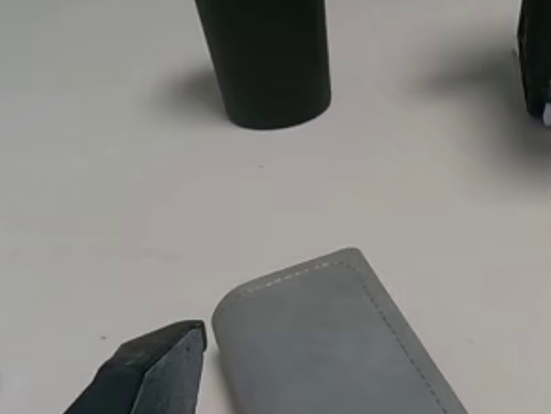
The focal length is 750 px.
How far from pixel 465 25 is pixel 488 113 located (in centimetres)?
14.4

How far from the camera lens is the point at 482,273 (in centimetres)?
28.1

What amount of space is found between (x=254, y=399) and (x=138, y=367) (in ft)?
0.376

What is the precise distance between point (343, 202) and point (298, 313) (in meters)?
0.120

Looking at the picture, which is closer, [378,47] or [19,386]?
[19,386]

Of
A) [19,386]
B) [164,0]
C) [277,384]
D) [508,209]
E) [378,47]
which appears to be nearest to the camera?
[277,384]

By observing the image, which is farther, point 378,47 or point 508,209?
point 378,47

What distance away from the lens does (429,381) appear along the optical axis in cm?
20.0

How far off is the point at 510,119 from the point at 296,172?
4.67 inches

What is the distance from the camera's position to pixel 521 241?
0.968 feet

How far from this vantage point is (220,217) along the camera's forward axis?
350 mm

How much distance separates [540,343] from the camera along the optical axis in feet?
0.795

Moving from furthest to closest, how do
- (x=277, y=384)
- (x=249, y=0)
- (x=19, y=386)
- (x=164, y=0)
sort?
(x=164, y=0)
(x=249, y=0)
(x=19, y=386)
(x=277, y=384)

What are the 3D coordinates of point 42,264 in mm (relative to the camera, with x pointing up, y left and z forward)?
(-26, 103, 340)

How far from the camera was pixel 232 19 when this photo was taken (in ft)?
1.286

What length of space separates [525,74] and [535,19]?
0.029m

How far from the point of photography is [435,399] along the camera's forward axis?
0.635 ft

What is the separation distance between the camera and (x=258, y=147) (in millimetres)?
408

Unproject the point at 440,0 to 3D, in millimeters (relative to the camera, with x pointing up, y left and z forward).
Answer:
(155, -126, 570)

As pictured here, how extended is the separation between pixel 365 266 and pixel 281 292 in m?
0.030

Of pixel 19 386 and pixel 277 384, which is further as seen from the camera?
pixel 19 386

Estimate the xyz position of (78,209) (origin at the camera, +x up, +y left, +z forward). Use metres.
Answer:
(-0.003, 0.096, 0.379)

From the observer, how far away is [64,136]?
0.458m
